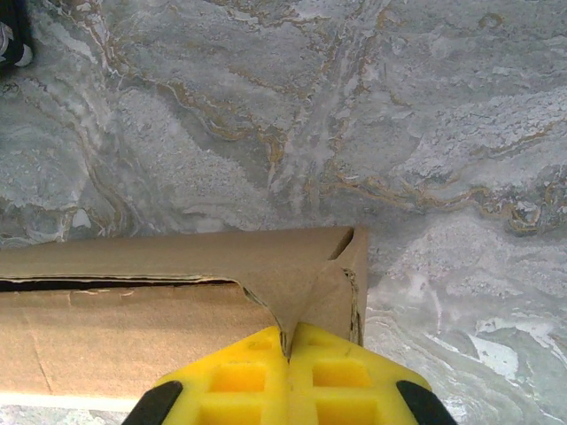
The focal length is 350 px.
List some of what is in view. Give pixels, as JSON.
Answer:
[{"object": "box", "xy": [133, 310]}]

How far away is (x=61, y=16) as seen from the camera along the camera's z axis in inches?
13.25

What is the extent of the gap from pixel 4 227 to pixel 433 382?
1.380 feet

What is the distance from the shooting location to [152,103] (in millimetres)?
309

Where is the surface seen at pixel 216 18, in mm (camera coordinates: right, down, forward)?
(-59, -167, 295)

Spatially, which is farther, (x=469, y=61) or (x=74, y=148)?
(x=74, y=148)

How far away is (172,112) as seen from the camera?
0.304 metres

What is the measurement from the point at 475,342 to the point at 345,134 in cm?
17.7

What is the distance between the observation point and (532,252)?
0.764ft

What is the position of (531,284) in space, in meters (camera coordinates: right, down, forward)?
(0.168, 0.049, 0.233)

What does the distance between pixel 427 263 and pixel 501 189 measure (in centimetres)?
7.2

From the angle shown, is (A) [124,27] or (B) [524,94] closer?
(B) [524,94]

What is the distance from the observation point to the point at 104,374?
0.132 meters

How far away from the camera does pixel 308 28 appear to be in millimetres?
275

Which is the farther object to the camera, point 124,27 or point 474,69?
point 124,27

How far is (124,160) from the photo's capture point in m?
0.315

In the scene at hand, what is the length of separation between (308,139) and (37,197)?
276mm

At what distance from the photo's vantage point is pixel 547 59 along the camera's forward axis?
0.764 feet
